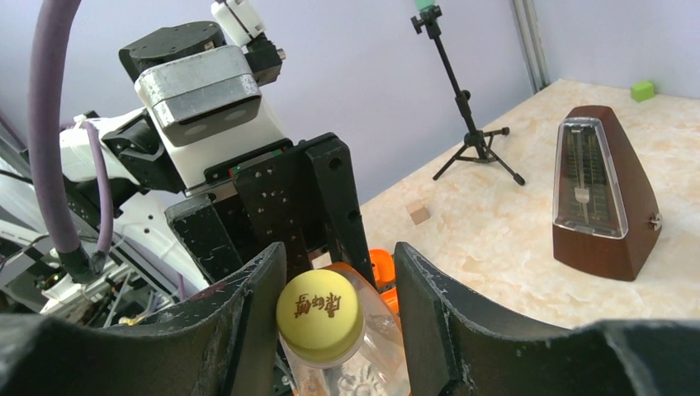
<question>How far must I translate sideways so my jaws align with the metronome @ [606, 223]? Give it in centimetres. Leave out the unit. Positive means right.</question>
<answer>29.3</answer>
<question>How far forward along the approach axis does the metronome sit relative to the gripper's fingertips? Give it in centimetres. Leave out the unit.</question>
<answer>15.6</answer>
<question>What is the distance that the fingertips are from the yellow cap? Give it in centimetres. Leave out the unit.</question>
<answer>3.8</answer>
